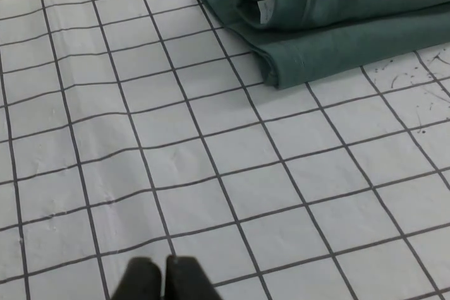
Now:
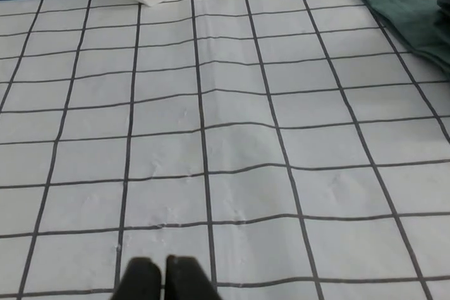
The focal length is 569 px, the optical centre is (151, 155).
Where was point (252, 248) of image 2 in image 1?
[121, 221]
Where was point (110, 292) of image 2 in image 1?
[23, 279]
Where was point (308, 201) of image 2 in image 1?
[157, 175]
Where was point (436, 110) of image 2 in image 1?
[243, 81]
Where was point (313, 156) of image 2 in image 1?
[158, 135]
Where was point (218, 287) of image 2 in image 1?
[101, 256]
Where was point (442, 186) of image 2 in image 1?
[249, 146]
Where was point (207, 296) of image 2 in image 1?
on the gripper
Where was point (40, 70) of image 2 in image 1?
out of view
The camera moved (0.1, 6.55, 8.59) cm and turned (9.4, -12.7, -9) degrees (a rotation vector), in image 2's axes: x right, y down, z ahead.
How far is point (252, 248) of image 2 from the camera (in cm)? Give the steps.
Same point in image 1: (121, 221)
Lens distortion: small
Without the rotation = (121, 221) rotated by (-9.4, 12.7, 9) degrees = (231, 324)
Disparity in y = 324 - 248 = 76 px
Pixels from centre = 324 - 155 = 169 px
Depth = (focal length * move down - pixels from centre * move ahead) / disparity = (569 * 6.55 - 169 * 8.59) / 76 = (3726.95 - 1451.71) / 76 = 2275.24 / 76 = 29.9 cm
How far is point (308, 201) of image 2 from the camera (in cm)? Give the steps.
Same point in image 1: (157, 175)
Lens distortion: small
Without the rotation = (157, 175) rotated by (-9.4, 12.7, 9) degrees = (276, 283)
Disparity in y = 283 - 201 = 82 px
Pixels from centre = 283 - 155 = 128 px
Depth = (focal length * move down - pixels from centre * move ahead) / disparity = (569 * 6.55 - 128 * 8.59) / 82 = (3726.95 - 1099.52) / 82 = 2627.43 / 82 = 32.0 cm
